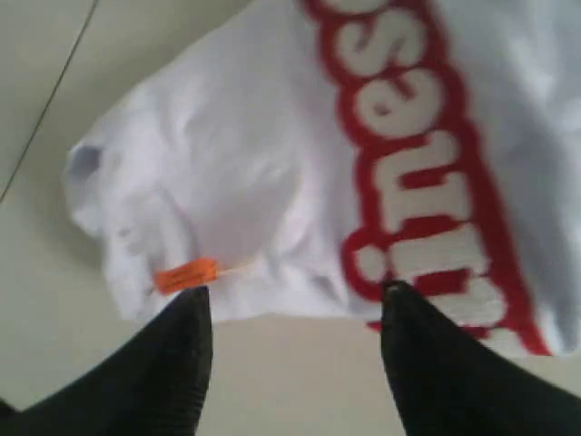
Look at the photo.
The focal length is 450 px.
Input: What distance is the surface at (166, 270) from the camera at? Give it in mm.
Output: about 258 mm
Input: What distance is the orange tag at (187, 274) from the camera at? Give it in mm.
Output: about 243 mm
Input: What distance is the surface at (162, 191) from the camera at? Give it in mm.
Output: about 268 mm
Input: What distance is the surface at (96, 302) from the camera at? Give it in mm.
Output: about 307 mm
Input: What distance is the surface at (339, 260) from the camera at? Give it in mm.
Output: about 238 mm
